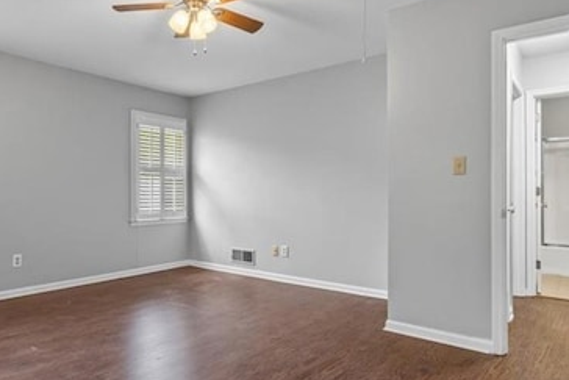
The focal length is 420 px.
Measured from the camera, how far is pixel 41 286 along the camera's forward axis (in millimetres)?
4431

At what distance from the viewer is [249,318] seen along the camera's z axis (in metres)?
3.70

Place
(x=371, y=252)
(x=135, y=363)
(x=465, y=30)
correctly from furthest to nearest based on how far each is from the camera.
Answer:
(x=371, y=252) → (x=465, y=30) → (x=135, y=363)

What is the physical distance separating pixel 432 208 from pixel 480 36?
1.24m

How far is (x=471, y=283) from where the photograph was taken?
3084 millimetres

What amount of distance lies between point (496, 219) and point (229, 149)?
12.1ft

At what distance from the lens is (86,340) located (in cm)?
305

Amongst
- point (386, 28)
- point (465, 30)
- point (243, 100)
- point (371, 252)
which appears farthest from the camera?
point (243, 100)

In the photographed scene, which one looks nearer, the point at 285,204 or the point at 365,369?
the point at 365,369

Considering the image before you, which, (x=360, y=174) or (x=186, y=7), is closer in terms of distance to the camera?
(x=186, y=7)

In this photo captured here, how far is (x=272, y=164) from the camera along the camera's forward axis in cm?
544

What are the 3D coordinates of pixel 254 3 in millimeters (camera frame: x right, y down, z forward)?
(-251, -1429, 3270)

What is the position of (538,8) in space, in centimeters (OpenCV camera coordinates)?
(160, -115, 288)

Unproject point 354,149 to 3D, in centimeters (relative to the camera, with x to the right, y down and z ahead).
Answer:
(75, -45, 482)

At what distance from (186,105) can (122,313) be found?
3.48 meters

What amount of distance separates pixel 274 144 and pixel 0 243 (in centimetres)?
327

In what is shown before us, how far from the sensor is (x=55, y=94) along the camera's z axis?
461 cm

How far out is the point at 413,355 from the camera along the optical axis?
9.60 ft

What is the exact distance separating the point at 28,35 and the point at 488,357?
4.53 m

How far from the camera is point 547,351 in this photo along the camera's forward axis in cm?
310

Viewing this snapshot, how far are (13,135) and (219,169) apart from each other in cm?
261

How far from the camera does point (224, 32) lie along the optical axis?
12.6 ft

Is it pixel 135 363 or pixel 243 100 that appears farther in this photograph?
pixel 243 100
